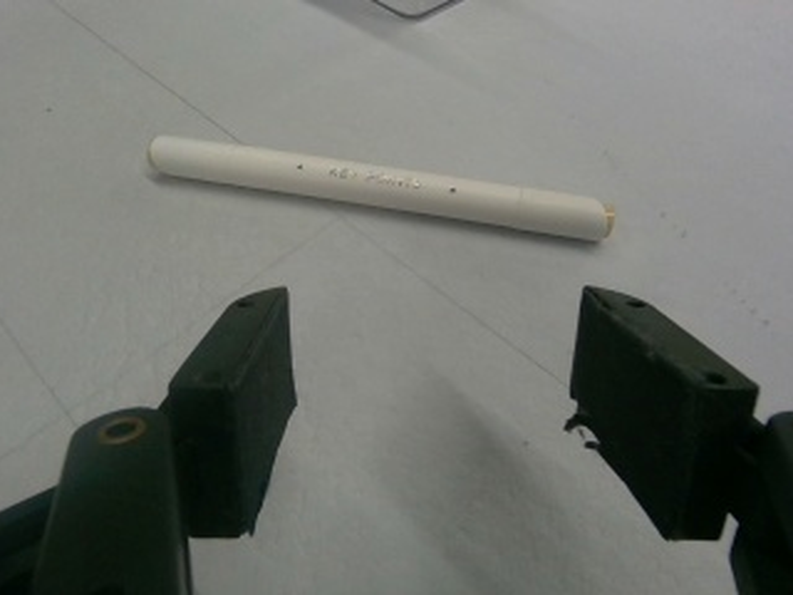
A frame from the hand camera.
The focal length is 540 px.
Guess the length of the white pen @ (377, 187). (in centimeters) 14.5
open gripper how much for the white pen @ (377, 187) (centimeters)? 1.2
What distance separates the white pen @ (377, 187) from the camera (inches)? 6.5
